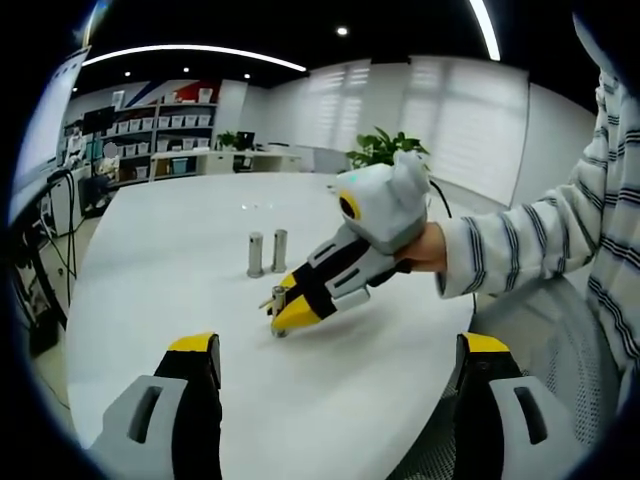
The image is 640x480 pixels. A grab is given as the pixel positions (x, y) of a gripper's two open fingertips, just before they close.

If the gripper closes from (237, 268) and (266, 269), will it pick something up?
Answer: No

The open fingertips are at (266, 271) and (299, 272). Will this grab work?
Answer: No

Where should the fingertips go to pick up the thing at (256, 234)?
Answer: [[242, 254], [269, 254]]

